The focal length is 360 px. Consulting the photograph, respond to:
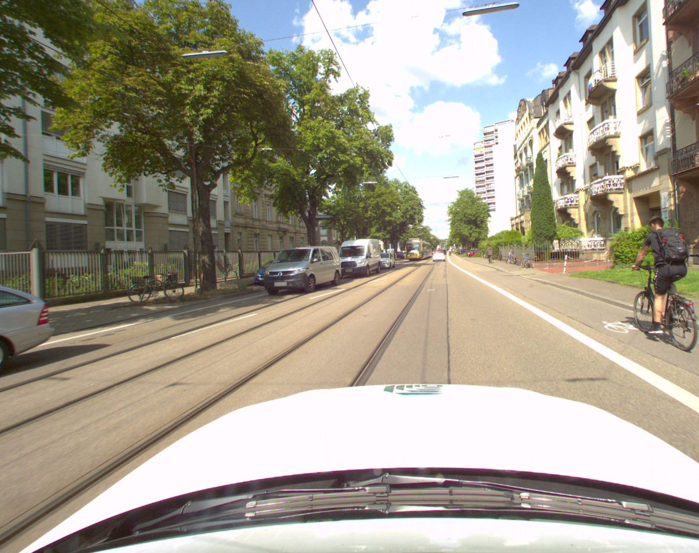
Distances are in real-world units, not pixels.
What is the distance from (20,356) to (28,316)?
23.1 inches

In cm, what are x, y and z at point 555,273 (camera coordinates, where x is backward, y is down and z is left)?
(-1636, -9, -1013)

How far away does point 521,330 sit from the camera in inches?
244

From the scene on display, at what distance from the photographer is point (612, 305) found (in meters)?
8.41

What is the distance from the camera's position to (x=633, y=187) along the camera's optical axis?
18525 mm

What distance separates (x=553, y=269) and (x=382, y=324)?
627 inches

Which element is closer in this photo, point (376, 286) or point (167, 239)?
point (376, 286)

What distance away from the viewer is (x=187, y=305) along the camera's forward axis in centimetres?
1478

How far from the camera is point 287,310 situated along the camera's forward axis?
10657 mm

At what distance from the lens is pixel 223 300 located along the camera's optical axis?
1558 centimetres

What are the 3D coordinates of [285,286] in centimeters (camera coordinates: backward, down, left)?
(-1501, 34, 241)

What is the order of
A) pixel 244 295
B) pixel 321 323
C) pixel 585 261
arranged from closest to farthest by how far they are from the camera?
pixel 321 323, pixel 244 295, pixel 585 261

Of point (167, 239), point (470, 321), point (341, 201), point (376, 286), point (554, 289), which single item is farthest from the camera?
point (341, 201)

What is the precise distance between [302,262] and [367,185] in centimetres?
3033

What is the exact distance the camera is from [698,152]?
529 inches

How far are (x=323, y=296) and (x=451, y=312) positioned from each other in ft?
19.8

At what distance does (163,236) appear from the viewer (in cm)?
2892

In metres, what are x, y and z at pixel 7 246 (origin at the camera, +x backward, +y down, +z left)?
(-19.88, -1.52, 15.77)

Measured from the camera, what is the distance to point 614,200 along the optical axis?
19744 mm

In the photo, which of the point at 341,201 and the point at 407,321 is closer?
the point at 407,321

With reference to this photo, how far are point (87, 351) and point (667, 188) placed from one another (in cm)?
2272

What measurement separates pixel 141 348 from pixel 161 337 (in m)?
0.97

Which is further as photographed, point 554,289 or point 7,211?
point 7,211
